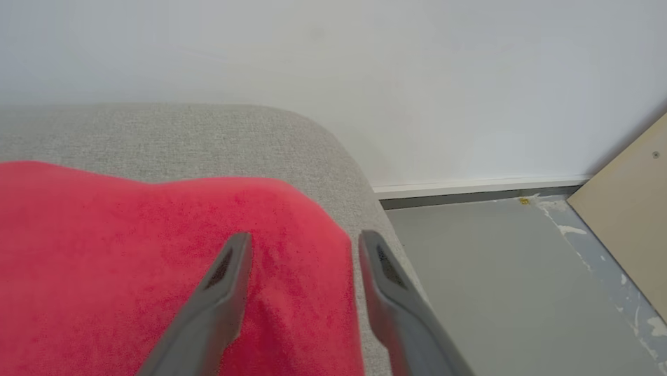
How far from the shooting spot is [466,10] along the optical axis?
414 mm

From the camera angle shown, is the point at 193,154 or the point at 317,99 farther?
the point at 317,99

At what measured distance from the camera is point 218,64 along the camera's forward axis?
37.7cm

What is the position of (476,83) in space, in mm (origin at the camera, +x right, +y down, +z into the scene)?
(191, -139, 492)

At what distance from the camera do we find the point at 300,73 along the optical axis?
0.41m

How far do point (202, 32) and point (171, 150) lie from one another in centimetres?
16.6

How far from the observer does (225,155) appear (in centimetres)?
25.7

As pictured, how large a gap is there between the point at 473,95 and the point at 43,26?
0.49 metres

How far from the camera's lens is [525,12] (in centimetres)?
43.6

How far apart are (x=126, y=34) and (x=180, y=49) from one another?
0.05 metres

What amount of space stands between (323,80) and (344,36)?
5.1 centimetres

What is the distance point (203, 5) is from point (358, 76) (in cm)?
18.2

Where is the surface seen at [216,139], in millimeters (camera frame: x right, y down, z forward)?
(-89, -37, 266)

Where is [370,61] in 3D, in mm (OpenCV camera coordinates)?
(42, -146, 426)

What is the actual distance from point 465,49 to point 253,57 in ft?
0.84

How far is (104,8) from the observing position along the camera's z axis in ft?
1.02

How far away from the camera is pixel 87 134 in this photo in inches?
9.33

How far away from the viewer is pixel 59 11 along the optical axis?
30.2 cm

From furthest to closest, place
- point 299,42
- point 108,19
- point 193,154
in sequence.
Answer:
point 299,42 → point 108,19 → point 193,154

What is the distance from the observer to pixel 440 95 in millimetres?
493

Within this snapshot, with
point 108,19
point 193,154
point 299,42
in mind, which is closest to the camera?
point 193,154

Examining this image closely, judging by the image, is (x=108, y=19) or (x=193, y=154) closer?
(x=193, y=154)
